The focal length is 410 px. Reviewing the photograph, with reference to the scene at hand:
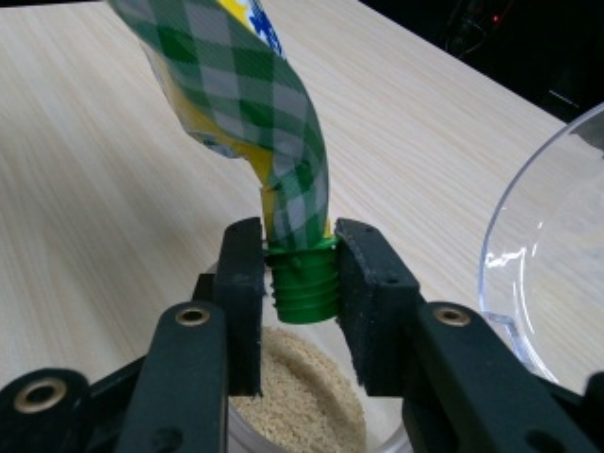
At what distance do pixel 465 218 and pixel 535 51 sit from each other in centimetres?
160.2

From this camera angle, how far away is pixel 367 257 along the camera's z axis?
0.295 feet

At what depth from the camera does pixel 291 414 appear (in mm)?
169

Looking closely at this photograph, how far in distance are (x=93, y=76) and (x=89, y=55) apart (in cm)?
3.7

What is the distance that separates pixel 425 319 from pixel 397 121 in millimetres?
356

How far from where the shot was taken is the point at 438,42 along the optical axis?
5.191ft

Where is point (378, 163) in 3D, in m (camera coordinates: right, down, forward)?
(0.063, -0.053, 0.350)

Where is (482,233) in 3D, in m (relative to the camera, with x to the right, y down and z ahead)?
(0.135, 0.005, 0.322)

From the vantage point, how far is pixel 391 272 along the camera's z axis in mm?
85

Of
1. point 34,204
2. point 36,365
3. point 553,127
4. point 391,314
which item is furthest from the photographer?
point 553,127

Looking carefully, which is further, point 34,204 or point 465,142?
point 465,142

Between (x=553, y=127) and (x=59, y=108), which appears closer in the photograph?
(x=59, y=108)

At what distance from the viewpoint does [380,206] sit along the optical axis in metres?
0.31

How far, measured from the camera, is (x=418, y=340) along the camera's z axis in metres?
0.08

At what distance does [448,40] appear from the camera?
171.8 centimetres

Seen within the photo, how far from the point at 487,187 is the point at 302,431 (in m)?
0.28

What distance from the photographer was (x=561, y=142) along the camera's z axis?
11.4cm
